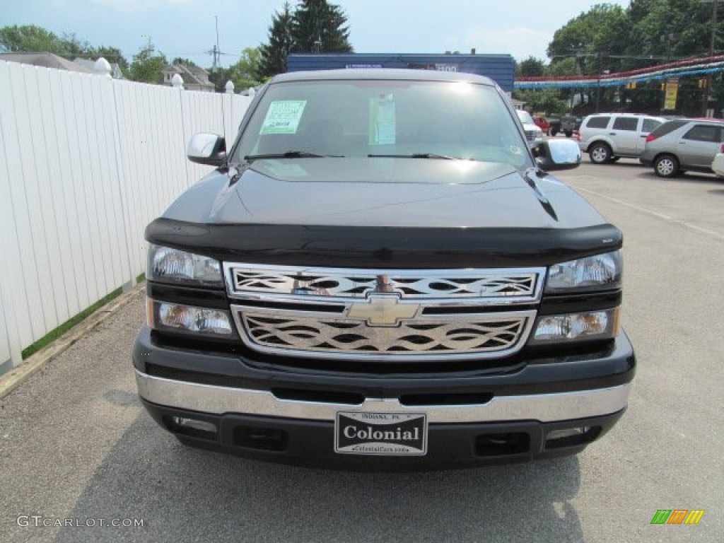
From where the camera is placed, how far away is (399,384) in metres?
2.11

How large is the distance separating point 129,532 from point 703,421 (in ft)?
10.2

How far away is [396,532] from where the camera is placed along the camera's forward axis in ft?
8.13

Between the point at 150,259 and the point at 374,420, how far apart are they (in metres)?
1.05

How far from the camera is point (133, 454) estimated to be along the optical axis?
3035 mm

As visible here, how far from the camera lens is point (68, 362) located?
13.7ft

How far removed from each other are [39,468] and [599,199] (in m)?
12.7

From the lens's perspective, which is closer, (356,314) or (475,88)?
(356,314)

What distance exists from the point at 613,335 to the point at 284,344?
4.07 ft

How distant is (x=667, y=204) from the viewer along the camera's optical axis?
12.8m

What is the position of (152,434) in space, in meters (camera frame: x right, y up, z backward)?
(-1.12, -0.87, -3.22)

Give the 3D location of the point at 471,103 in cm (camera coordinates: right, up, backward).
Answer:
(67, 102, -369)

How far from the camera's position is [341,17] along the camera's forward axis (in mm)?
63375

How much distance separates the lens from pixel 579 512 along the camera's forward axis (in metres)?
2.63

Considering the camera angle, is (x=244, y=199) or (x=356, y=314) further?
(x=244, y=199)

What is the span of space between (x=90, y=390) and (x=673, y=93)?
48.9 metres

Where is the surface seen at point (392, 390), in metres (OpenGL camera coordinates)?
(0.11, -0.41, -2.10)

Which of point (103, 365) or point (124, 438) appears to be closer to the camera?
point (124, 438)

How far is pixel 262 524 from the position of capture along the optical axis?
251 centimetres

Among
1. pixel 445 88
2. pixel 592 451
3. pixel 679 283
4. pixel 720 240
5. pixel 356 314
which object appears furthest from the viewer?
pixel 720 240

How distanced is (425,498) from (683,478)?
1281mm

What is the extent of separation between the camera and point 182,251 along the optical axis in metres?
2.24

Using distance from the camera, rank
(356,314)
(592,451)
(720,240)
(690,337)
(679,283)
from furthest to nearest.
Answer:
(720,240)
(679,283)
(690,337)
(592,451)
(356,314)
